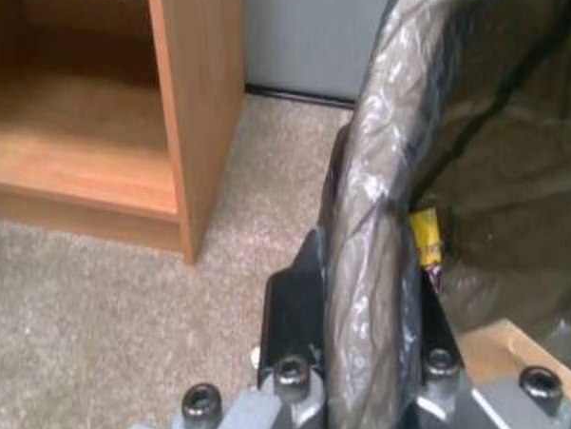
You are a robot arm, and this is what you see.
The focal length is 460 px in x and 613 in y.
**Question:** please estimate depth for the spot at [56, 178]
**Answer:** 0.632 m

**Question:** Compared to the spot at [46, 195], how much farther from the lens is the spot at [281, 34]?
**Answer:** 0.157 m

**Question:** Estimate the distance between the camera and the spot at [350, 66].
**Answer:** 0.785 m

